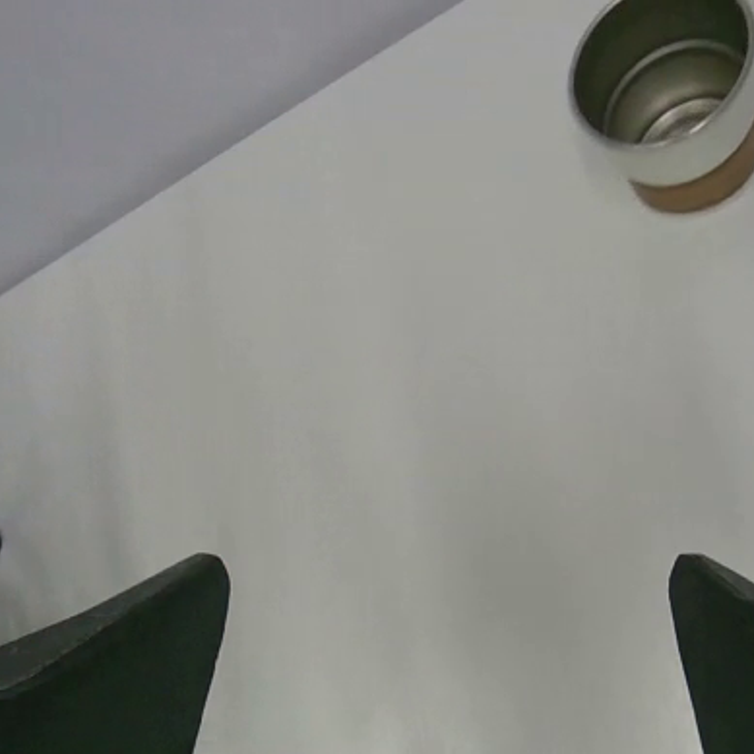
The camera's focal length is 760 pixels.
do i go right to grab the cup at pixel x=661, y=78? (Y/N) Y
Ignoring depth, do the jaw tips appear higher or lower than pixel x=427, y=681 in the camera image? higher
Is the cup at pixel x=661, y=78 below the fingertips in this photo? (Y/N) N
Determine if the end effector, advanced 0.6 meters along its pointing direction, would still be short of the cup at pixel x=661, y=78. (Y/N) N
